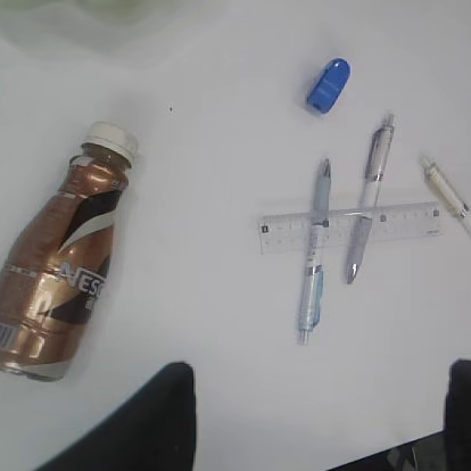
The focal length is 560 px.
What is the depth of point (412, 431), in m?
0.46
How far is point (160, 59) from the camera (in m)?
0.42
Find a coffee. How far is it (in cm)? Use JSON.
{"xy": [56, 273], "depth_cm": 32.9}
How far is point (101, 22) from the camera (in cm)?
41.0
